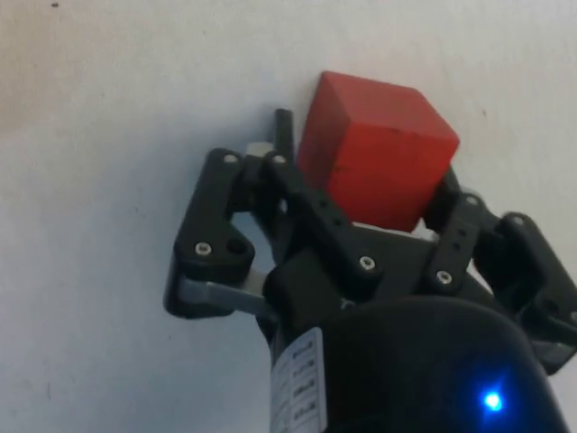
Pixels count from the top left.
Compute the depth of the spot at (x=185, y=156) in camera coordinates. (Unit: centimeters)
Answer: 26.0
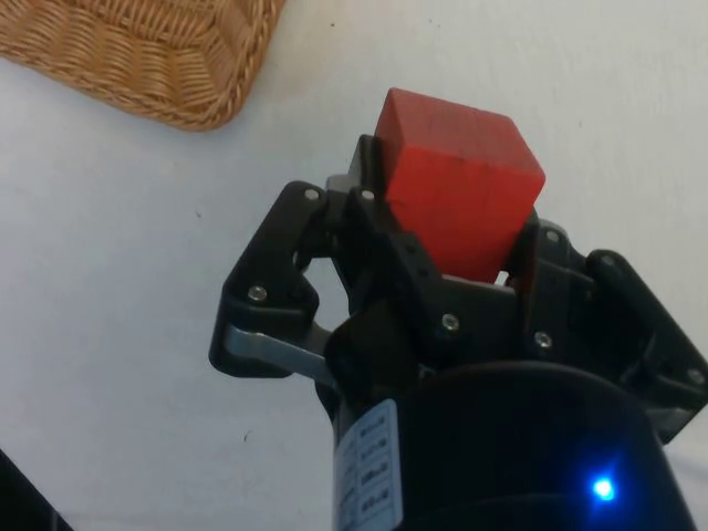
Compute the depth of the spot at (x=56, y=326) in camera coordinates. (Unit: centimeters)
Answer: 59.1
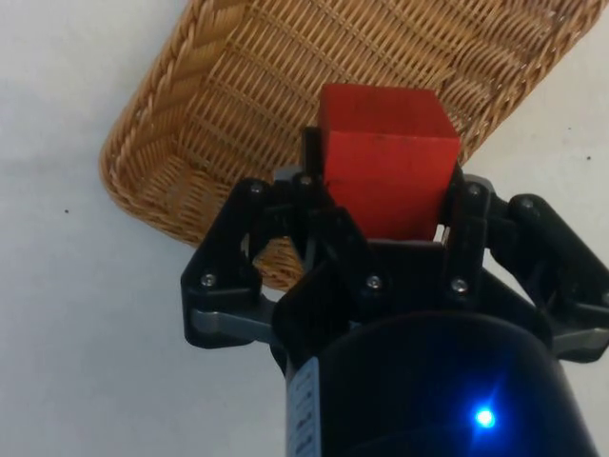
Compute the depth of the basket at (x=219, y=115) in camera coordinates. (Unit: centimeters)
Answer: 38.8
